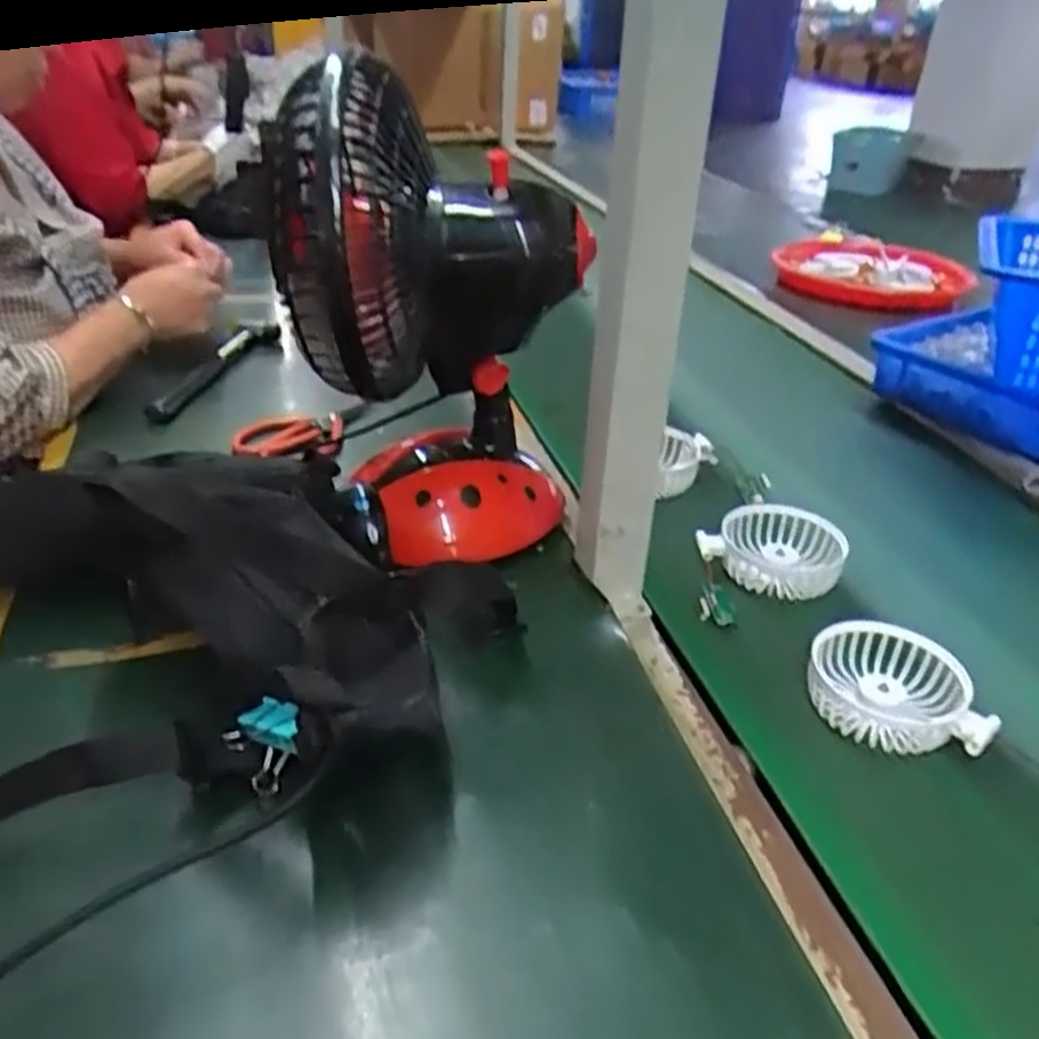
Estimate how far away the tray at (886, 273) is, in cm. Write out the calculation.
Edge pixels: (771, 254), (969, 293)
Real size ≈ 30.1 cm
Size in the image = √((969 − 771)² + (293 − 254)²) = 202 px
Focal length ≈ 870 px
Depth = focal length × real size ÷ size in the image = 870 × 30.1 ÷ 202 = 129.6 cm
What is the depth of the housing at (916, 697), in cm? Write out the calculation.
Edge pixels: (807, 664), (1001, 724)
Real size ≈ 12.1 cm
Size in the image = √((1001 − 807)² + (724 − 664)²) = 203 px
Depth = focal length × real size ÷ size in the image = 870 × 12.1 ÷ 203 = 51.9 cm
